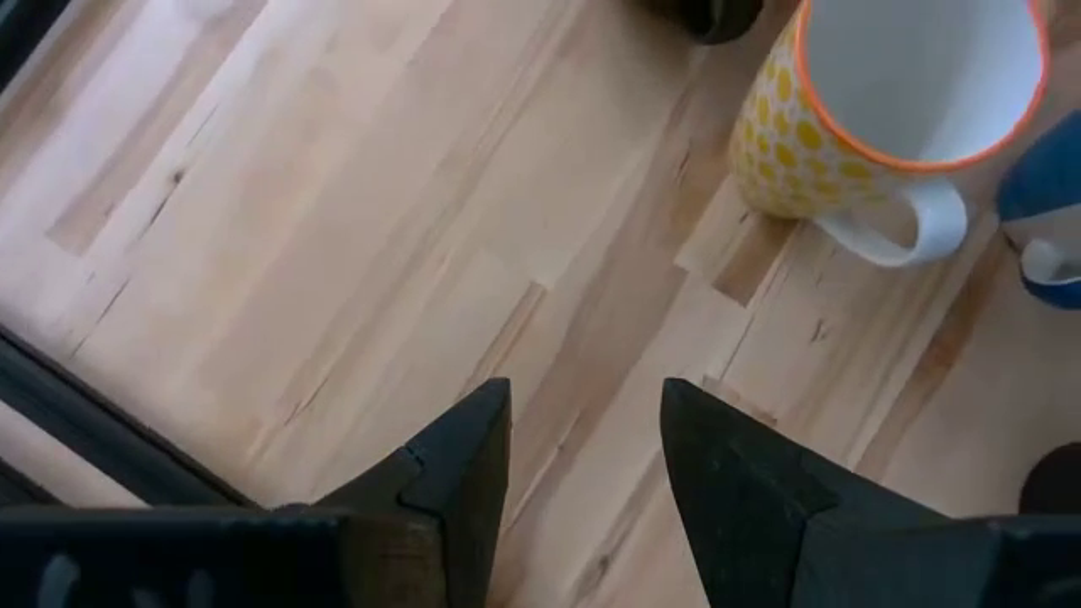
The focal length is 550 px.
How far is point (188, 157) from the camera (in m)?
0.294
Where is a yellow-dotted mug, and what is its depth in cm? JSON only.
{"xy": [899, 86], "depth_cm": 23.8}
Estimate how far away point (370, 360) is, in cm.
28.3
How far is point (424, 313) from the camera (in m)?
0.284
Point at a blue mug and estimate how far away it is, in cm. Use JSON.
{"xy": [1041, 183], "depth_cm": 24.7}
